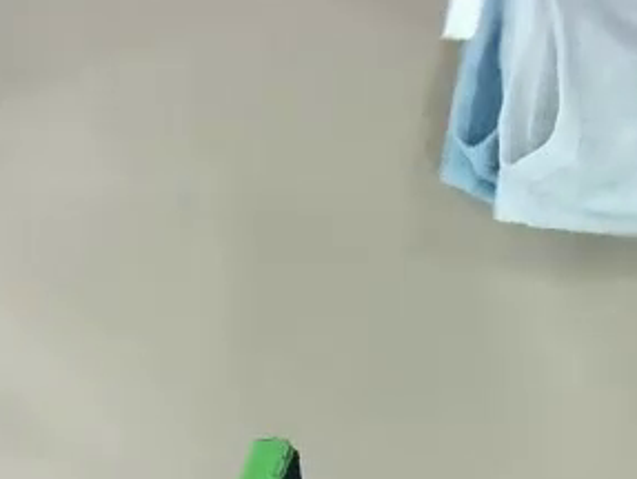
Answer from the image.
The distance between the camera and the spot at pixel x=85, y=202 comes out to 56 cm.
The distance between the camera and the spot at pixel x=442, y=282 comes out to 51 cm.
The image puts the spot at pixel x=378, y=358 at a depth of 52 cm.
